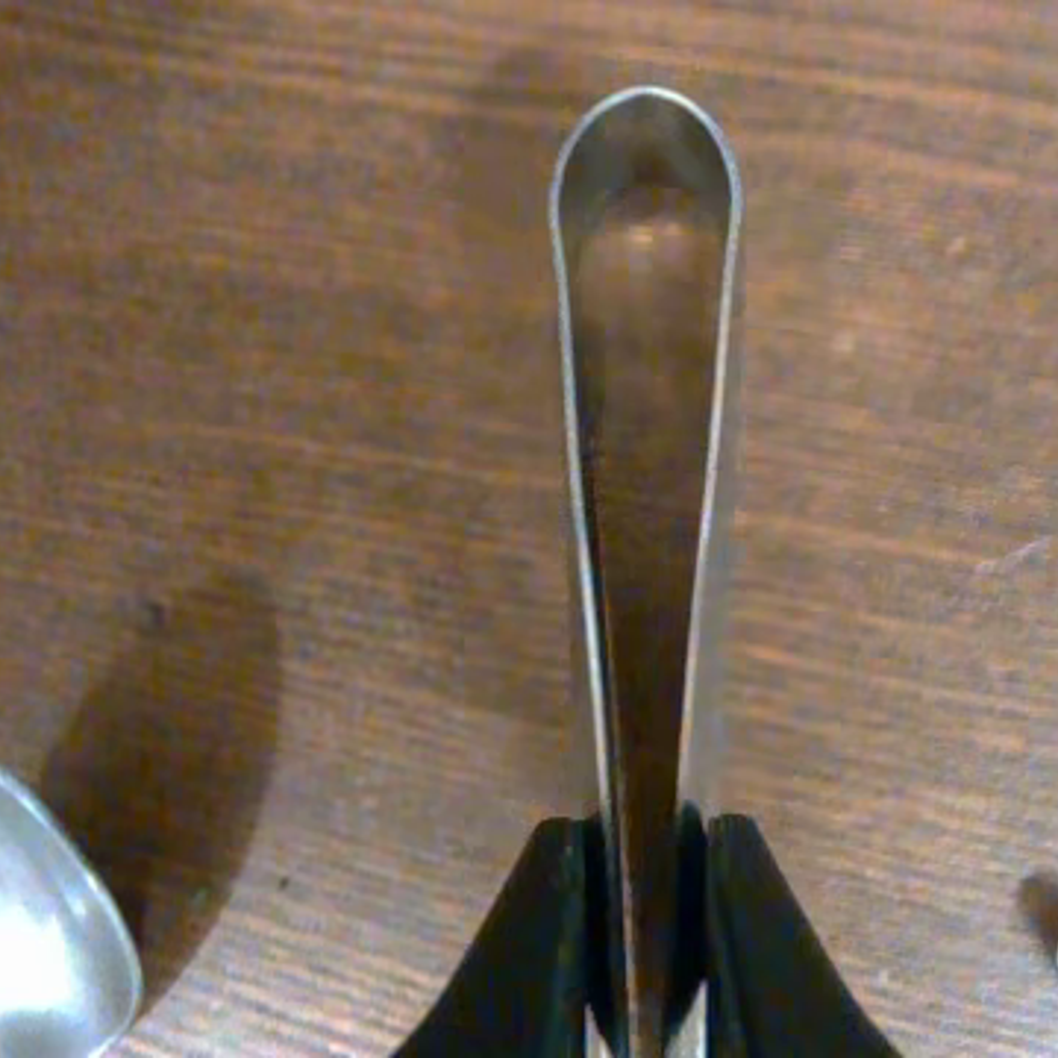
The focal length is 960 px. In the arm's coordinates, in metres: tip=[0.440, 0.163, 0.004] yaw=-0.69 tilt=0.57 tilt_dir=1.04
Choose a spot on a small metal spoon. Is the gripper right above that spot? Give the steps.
Small metal spoon: at (10, 906)
Where the gripper would land: (658, 844)
Error right in the image ≈ -0.065 m
Error up in the image ≈ -0.006 m
Image right, in the arm's axes = (cos(yaw), sin(yaw)) = (cos(-0.69), sin(-0.69)) = (0.771, -0.637)
Image up, in the arm's axes = (-sin(yaw), cos(yaw)) = (0.637, 0.771)
Move = error right × image right + error up × image up = -0.065 × (0.771, -0.637) + (-0.006) × (0.637, 0.771) = (-0.054, 0.037) m
Goal = tip + move = (0.440, 0.163) + (-0.054, 0.037) = (0.386, 0.200) m
Distance to move = √((-0.054)² + 0.037²) = 0.065 m
Lined up (within 0.02 m)? 0.065 ≥ 0.02, so no
